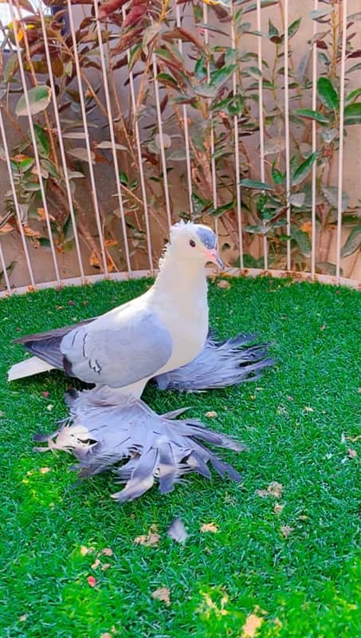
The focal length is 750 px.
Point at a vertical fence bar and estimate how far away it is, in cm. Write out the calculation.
Pixel: (62, 144)
Edge pixels: (41, 5), (84, 281)
Apparent size = √((84 - 41)² + (281 - 5)²) = 279 px
Actual size ≈ 44.7 cm
Depth = focal length × actual size / apparent size = 750 × 44.7 / 279 = 120.2 cm
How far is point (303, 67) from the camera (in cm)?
118.6
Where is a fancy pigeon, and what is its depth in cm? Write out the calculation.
Pixel: (131, 368)
Edge pixels: (114, 497), (198, 224)
Apparent size = √((198 - 114)² + (497 - 224)²) = 286 px
Actual size ≈ 31.0 cm
Depth = focal length × actual size / apparent size = 750 × 31.0 / 286 = 81.3 cm
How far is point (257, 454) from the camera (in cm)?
78.2
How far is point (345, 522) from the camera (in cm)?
69.6
